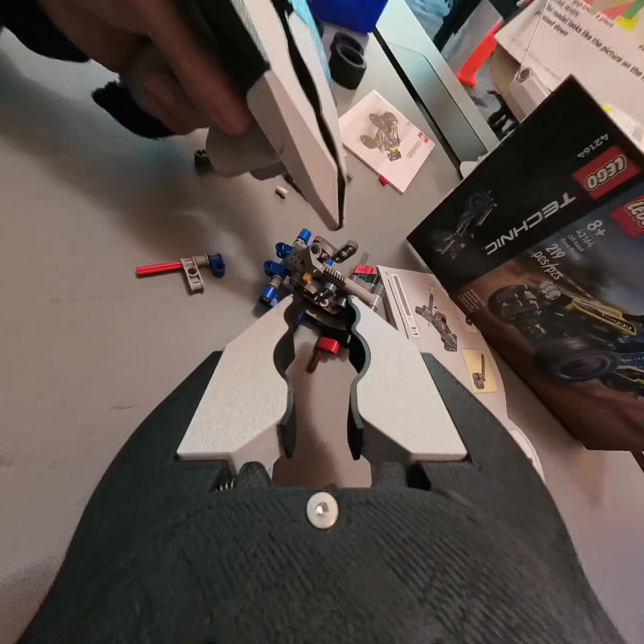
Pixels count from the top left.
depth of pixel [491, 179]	19 centimetres
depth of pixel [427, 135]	37 centimetres
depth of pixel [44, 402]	12 centimetres
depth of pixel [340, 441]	17 centimetres
